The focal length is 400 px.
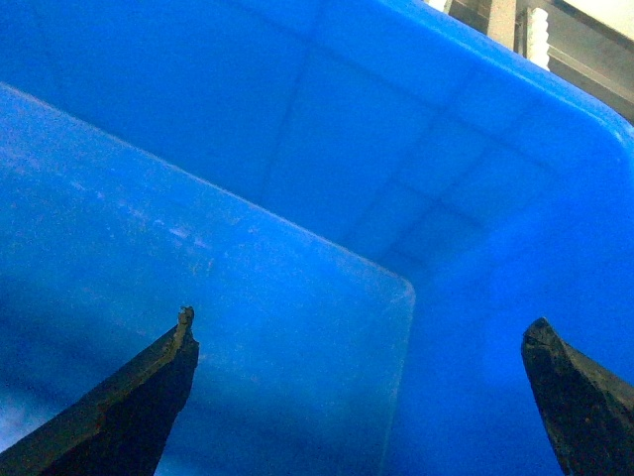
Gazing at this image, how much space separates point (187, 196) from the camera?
0.874ft

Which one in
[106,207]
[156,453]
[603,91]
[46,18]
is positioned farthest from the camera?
[603,91]

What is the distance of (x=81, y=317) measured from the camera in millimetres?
219

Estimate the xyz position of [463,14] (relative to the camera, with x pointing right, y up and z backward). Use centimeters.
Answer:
(21.7, 36.4, -61.3)

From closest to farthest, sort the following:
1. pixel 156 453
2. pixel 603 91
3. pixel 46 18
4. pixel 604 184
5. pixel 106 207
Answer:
pixel 156 453 < pixel 604 184 < pixel 46 18 < pixel 106 207 < pixel 603 91

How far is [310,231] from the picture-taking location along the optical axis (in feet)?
0.93

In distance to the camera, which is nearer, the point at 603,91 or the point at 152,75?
the point at 152,75

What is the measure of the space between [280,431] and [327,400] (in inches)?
1.30

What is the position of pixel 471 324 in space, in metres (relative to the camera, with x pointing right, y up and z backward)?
(0.078, -0.041, -0.210)

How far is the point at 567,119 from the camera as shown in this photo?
0.16 meters

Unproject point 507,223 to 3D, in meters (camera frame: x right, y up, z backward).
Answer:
(0.098, 0.013, -0.210)

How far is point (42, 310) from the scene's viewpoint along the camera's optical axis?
0.21 metres

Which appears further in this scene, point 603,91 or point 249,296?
point 603,91

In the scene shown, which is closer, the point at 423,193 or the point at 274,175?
the point at 423,193

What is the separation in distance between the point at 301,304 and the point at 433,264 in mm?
91

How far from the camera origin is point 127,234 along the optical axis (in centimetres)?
24.5

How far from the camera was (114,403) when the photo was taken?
7.0 cm

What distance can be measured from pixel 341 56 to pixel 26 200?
205 millimetres

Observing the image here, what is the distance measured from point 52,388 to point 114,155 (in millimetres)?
148

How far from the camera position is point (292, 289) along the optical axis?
0.860 ft

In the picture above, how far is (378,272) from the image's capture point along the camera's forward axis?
11.28 inches

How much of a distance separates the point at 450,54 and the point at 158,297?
20.0 cm

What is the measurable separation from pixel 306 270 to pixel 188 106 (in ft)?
0.41
